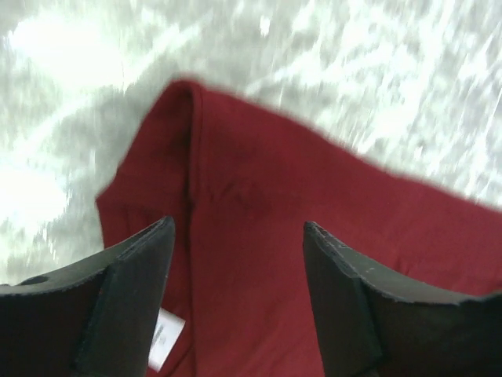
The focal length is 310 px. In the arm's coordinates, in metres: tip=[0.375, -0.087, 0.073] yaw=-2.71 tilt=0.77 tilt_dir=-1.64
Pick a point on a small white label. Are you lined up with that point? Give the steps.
Small white label: pixel (165, 345)
Where the gripper would land if lowered vertically: (205, 200)
Error right in the picture ≈ -0.031 m
Error up in the picture ≈ -0.095 m
Picture right, in the arm's axes = (cos(yaw), sin(yaw)) = (cos(-2.71), sin(-2.71)) = (-0.908, -0.418)
Picture up, in the arm's axes = (-sin(yaw), cos(yaw)) = (0.418, -0.908)
Move = error right * picture right + error up * picture up = -0.031 * (-0.908, -0.418) + (-0.095) * (0.418, -0.908) = (-0.012, 0.099) m
Goal = tip + move = (0.375, -0.087) + (-0.012, 0.099) = (0.363, 0.012) m
Length of the move = sqrt((-0.012)^2 + 0.099^2) = 0.100 m
Lined up (within 0.02 m)? 0.100 >= 0.02, so no
